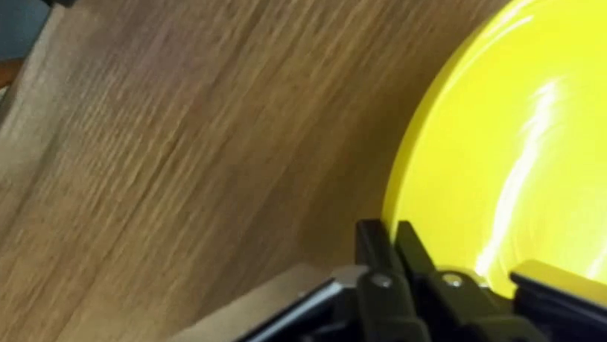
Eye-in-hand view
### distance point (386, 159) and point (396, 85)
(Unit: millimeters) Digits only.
32

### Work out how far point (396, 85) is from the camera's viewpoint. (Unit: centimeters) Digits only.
24

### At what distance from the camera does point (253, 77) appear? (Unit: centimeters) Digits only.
22

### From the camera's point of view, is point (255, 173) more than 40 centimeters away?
no

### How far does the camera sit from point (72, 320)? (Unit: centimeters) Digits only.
22

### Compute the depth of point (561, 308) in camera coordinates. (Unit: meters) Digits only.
0.12

